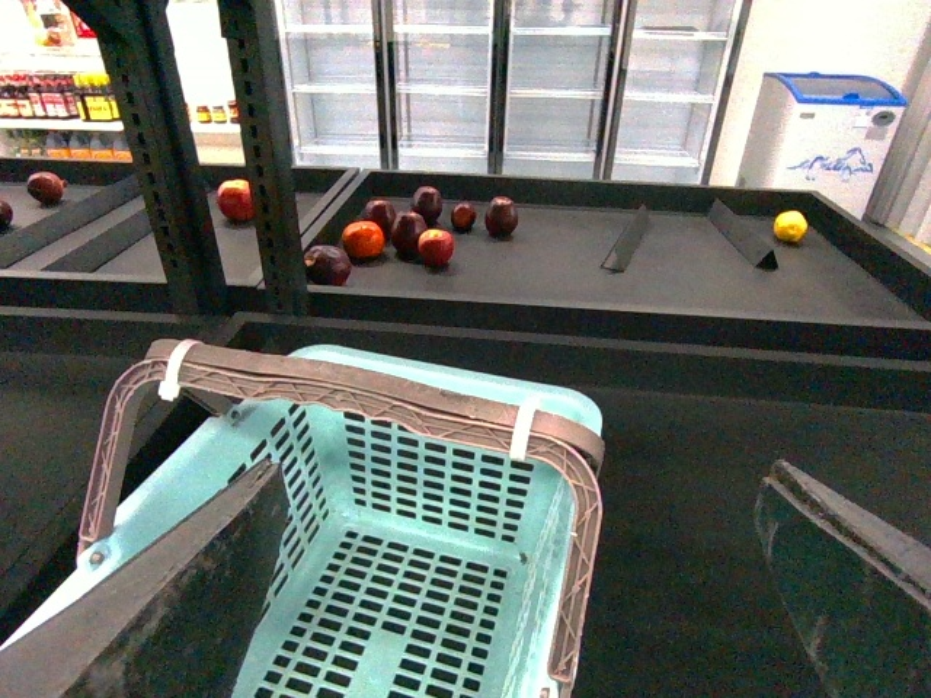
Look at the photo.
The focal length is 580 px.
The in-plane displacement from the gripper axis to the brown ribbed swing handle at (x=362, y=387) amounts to 6.3 cm to the left and 9.9 cm down.
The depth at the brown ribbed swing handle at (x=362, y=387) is 30.8 cm.
